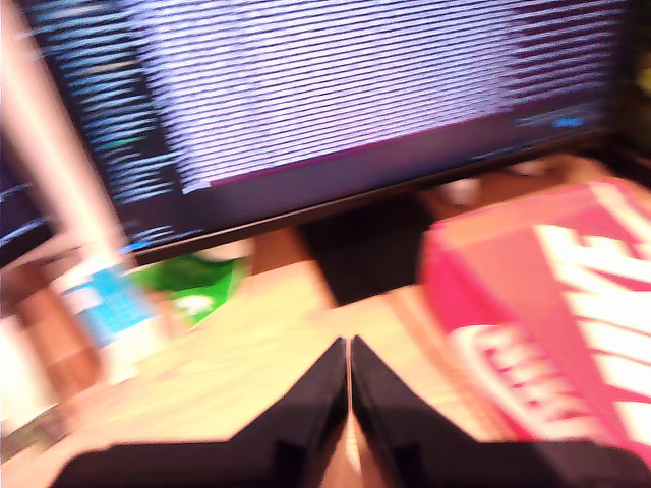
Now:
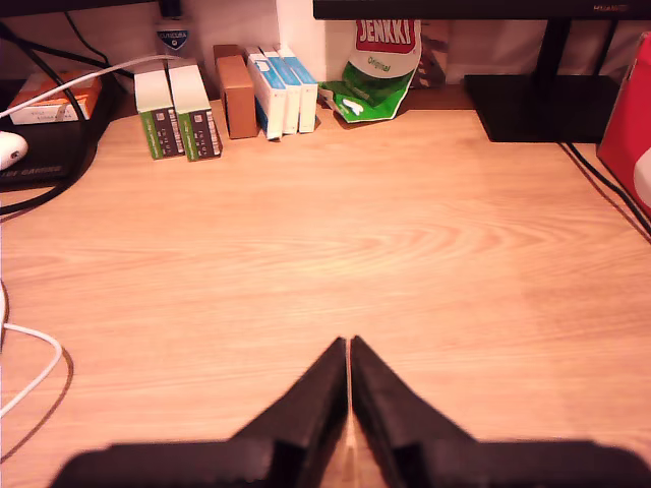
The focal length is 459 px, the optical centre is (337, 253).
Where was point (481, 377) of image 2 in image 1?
out of view
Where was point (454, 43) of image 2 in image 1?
hidden
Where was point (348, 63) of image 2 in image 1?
hidden
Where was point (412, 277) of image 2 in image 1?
out of view
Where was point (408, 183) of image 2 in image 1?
hidden
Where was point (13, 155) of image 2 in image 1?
out of view
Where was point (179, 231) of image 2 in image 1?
out of view
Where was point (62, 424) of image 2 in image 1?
out of view
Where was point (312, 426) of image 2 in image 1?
on the gripper
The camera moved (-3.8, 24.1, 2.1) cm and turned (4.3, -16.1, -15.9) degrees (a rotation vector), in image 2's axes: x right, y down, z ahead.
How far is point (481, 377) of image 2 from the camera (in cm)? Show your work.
Same point in image 1: out of view, so can't triangulate
Estimated depth ~ 25.9 cm
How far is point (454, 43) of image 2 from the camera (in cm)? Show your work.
Same point in image 1: hidden, so can't triangulate
Estimated depth ~ 56.4 cm
